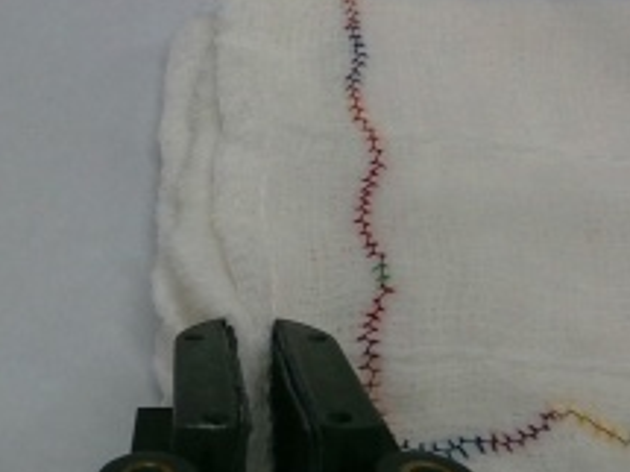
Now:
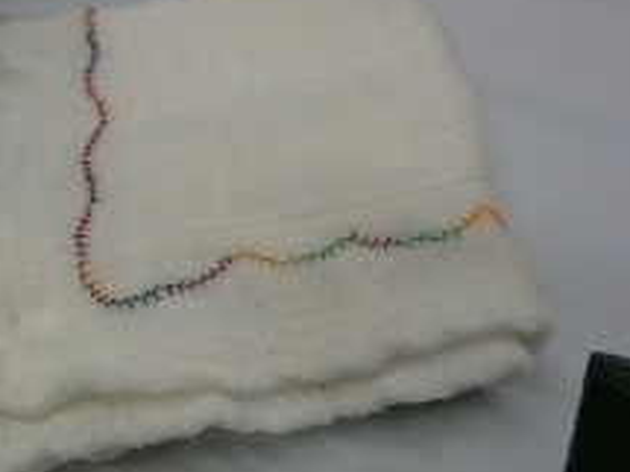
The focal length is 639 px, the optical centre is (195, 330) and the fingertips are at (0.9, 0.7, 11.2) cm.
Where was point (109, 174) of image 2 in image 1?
[398, 250]
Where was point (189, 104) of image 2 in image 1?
[487, 168]
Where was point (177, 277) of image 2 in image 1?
[489, 428]
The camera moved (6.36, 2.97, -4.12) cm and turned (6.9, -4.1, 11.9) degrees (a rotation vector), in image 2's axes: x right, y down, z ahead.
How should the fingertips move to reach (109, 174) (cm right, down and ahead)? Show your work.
Same point in image 1: (398, 250)
Lens distortion: small
Without the rotation = (398, 250) rotated by (-6.9, 4.1, -11.9) degrees = (433, 281)
Disparity in x = 433 - 109 = 324 px
Pixels from centre = 433 - 195 = 238 px
Depth = (focal length × move right - pixels from centre × move ahead) / disparity = (639 × 6.36 - 238 × (-4.12)) / 324 = (4064.04 - (-980.56)) / 324 = 5044.6 / 324 = 15.6 cm
Right of the camera = (x - centre x) × depth / focal length = (109 - 195) × 15.6 / 639 = -2.1 cm
Down from the camera = (y - centre y) × depth / focal length = (174 - 330) × 15.6 / 639 = -3.8 cm
Offset = (right, down, depth) - fingertips = (-2.1, -3.8, 15.6) - (0.9, 0.7, 11.2) = (-3.0, -4.5, 4.4) cm
Is that point where the fingertips would close? no
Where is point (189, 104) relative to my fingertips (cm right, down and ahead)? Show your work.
Same point in image 1: (487, 168)
Lens distortion: small
Without the rotation = (487, 168) rotated by (-6.9, 4.1, -11.9) degrees = (502, 182)
Disparity in x = 502 - 189 = 313 px
Pixels from centre = 502 - 195 = 307 px
Depth = (focal length × move right - pixels from centre × move ahead) / disparity = (639 × 6.36 - 307 × (-4.12)) / 313 = (4064.04 - (-1264.84)) / 313 = 5328.88 / 313 = 17.0 cm
Right of the camera = (x - centre x) × depth / focal length = (189 - 195) × 17.0 / 639 = -0.2 cm
Down from the camera = (y - centre y) × depth / focal length = (104 - 330) × 17.0 / 639 = -6.0 cm
Offset = (right, down, depth) - fingertips = (-0.2, -6.0, 17.0) - (0.9, 0.7, 11.2) = (-1.1, -6.7, 5.8) cm
Is that point where the fingertips would close? no
